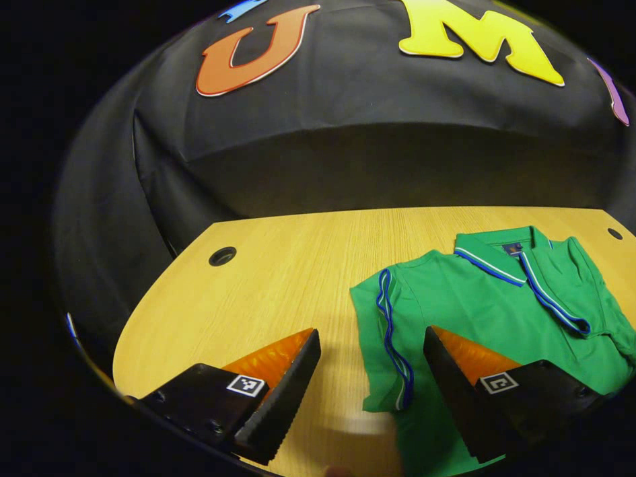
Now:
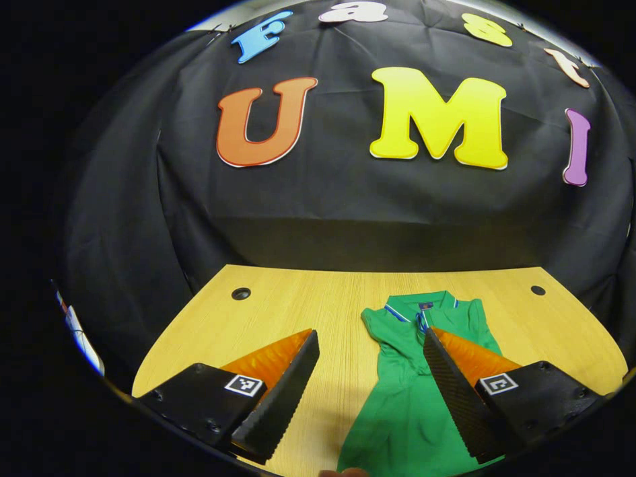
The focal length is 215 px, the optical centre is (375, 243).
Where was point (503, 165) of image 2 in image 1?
[561, 82]
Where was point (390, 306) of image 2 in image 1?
[462, 249]
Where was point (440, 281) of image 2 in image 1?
[513, 216]
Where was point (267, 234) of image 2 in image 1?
[259, 166]
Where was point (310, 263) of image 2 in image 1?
[325, 202]
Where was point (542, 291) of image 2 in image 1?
[619, 235]
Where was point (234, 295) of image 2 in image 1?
[216, 258]
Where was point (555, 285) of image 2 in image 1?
[624, 230]
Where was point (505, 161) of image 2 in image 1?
[561, 79]
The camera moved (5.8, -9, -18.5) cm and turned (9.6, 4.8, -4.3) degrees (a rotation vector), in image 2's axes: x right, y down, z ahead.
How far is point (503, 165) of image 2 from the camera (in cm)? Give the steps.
Same point in image 1: (561, 82)
Lens distortion: too large to triangulate
Depth by eye: about 44.9 cm
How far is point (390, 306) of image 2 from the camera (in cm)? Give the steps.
Same point in image 1: (462, 249)
Lens distortion: too large to triangulate
Depth by eye: about 43.8 cm
